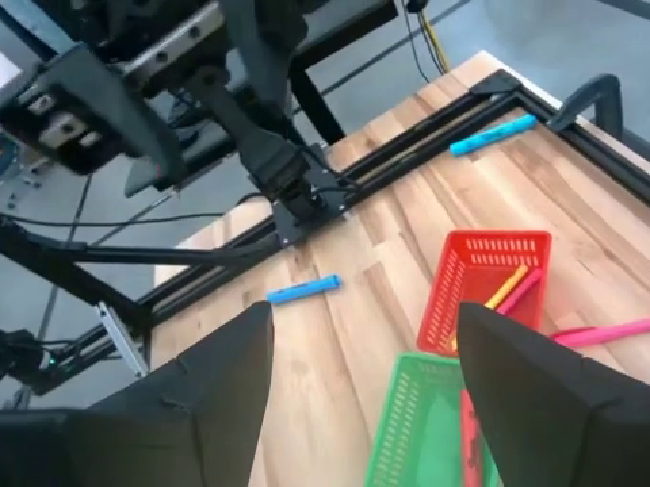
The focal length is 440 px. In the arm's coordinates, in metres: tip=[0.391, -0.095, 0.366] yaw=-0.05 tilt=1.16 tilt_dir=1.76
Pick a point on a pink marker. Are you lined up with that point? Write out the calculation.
Pink marker: pixel (630, 326)
Going straight down, the gripper lands: below the image
Offset right in the image ≈ 0.116 m
Offset up in the image ≈ 0.165 m
Image right, in the arm's axes = (cos(yaw), sin(yaw)) = (cos(-0.05), sin(-0.05)) = (0.999, -0.050)
Image up, in the arm's axes = (-sin(yaw), cos(yaw)) = (0.050, 0.999)
Move = offset right × image right + offset up × image up = 0.116 × (0.999, -0.050) + 0.165 × (0.050, 0.999) = (0.124, 0.159) m
Target = tip + move = (0.391, -0.095) + (0.124, 0.159) = (0.515, 0.064) m
Length of the move = √(0.124² + 0.159²) = 0.202 m
Lined up (within 0.02 m)? 0.202 ≥ 0.02, so no
